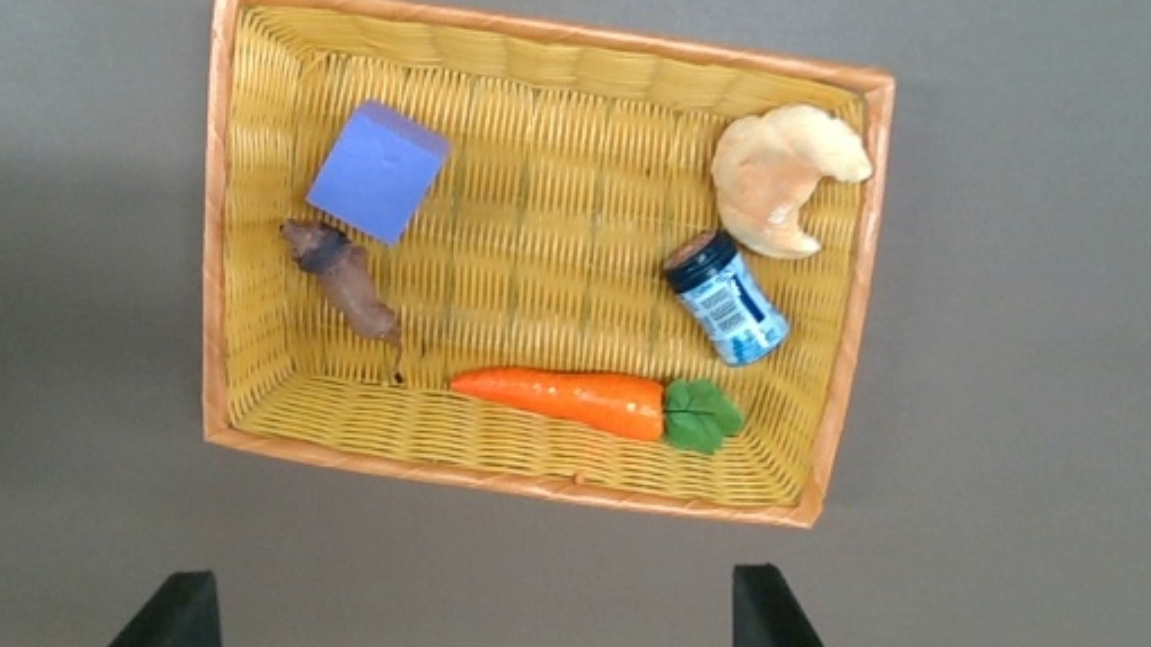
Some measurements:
**Question:** What's the distance to the yellow basket from the camera position?
A. 56.1 centimetres
B. 145.6 centimetres
C. 90.4 centimetres
**Answer:** A.

